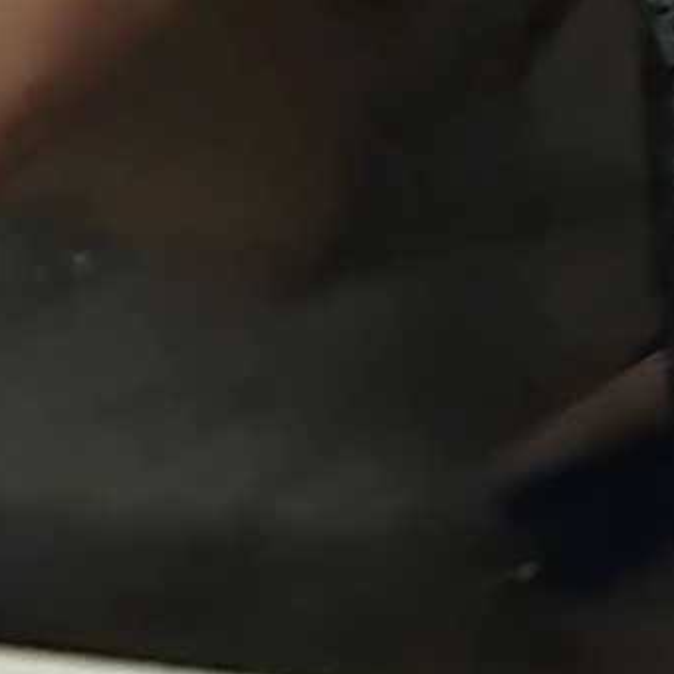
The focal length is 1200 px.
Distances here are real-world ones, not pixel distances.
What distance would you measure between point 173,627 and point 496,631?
239mm

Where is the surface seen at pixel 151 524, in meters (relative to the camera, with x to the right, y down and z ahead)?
(-0.140, 0.139, 0.911)

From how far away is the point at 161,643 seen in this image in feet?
3.006

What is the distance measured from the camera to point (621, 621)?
0.941 metres

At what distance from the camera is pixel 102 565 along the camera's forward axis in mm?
908

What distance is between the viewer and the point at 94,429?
2.902 feet

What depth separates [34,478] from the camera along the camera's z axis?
0.880 meters

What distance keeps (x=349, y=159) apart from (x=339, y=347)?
0.531 ft

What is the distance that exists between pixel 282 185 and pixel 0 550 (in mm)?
342

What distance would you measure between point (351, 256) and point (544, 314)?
14.7 cm

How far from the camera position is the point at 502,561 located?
94.5cm

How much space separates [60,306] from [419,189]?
26.5 centimetres

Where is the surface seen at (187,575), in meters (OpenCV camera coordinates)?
(-0.114, 0.177, 0.919)

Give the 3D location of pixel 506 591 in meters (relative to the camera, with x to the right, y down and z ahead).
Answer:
(0.121, 0.185, 0.945)

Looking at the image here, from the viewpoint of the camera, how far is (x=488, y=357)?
36.22 inches

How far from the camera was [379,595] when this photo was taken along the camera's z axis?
0.935 m

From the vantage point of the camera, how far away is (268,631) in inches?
36.47

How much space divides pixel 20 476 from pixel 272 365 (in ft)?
0.665
